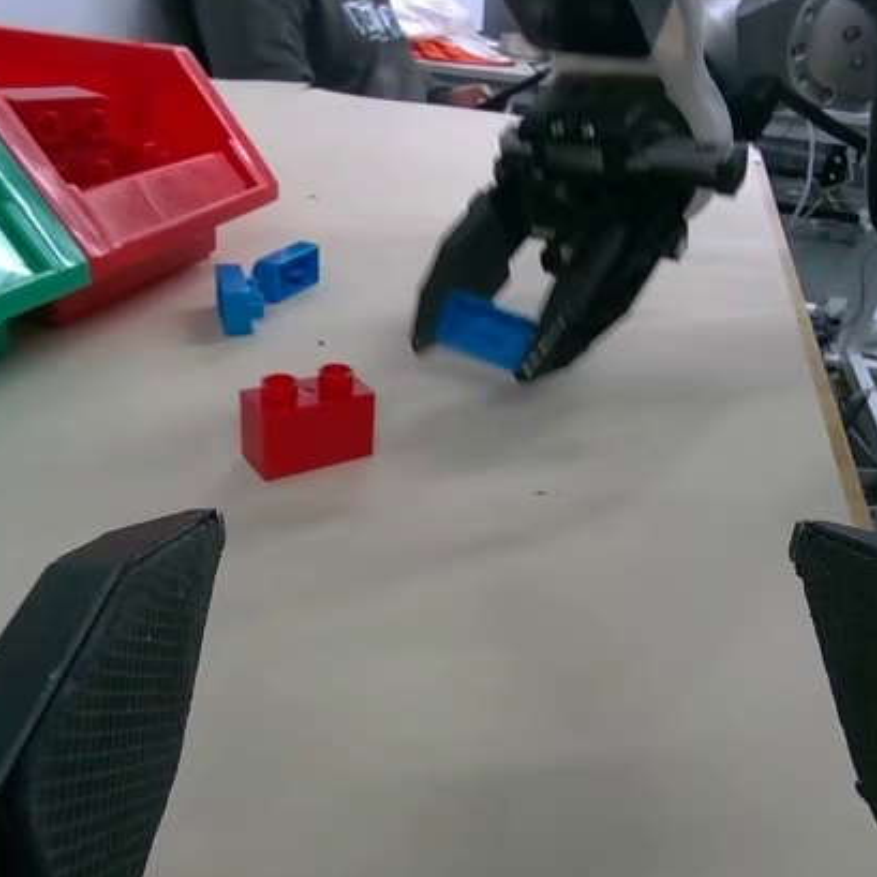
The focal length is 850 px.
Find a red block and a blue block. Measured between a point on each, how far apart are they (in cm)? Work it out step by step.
Red block: pixel (303, 423), depth ~ 21.8 cm
Blue block: pixel (479, 329), depth ~ 26.9 cm
Difference in the image plane ~ 5.8 cm
Depth difference = 26.9 - 21.8 = 5.1 cm
Distance = sqrt(difference in the image plane**2 + depth difference**2) = sqrt(5.8**2 + 5.1**2) = 7.7 cm
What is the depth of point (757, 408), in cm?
27.9
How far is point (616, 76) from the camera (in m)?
0.25
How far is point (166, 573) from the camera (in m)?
0.08
